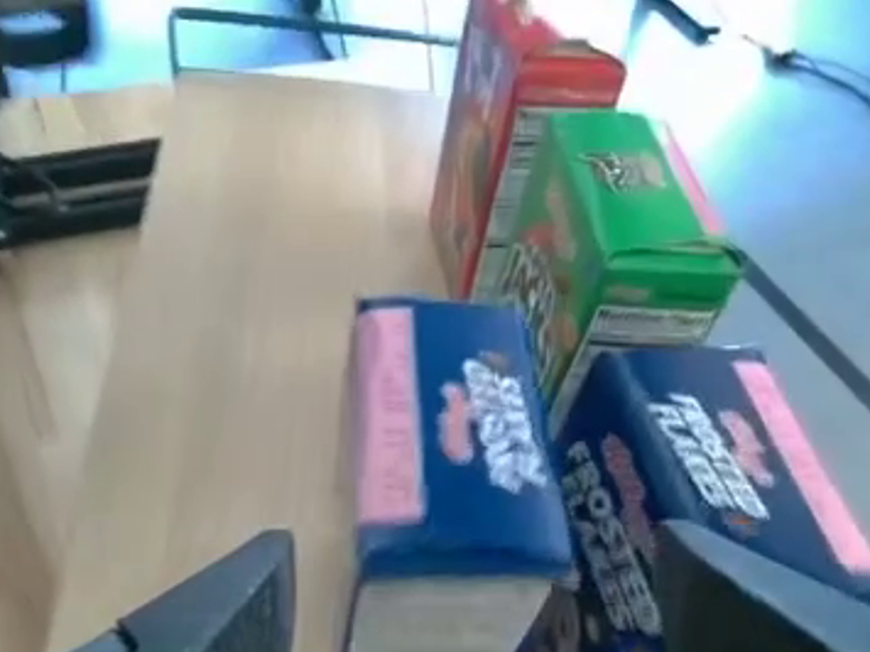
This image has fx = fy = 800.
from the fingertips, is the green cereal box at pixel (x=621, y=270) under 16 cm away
Yes
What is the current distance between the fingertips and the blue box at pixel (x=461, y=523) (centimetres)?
3.8
